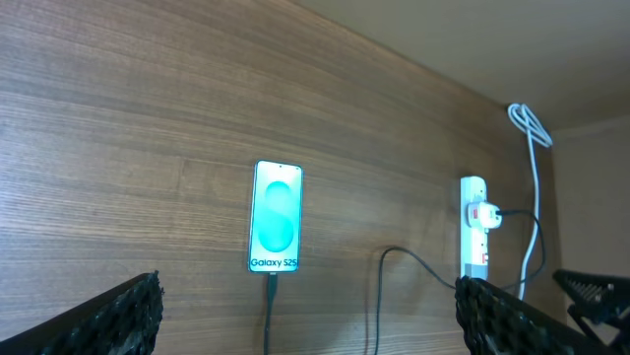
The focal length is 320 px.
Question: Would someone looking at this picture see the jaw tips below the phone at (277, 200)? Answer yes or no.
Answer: yes

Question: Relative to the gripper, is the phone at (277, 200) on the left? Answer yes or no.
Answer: yes

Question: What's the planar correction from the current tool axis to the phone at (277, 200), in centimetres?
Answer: left: 5.2 and down: 14.6

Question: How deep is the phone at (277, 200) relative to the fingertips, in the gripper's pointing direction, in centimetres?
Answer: 30.5

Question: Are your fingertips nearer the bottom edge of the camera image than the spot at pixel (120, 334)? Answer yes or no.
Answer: no

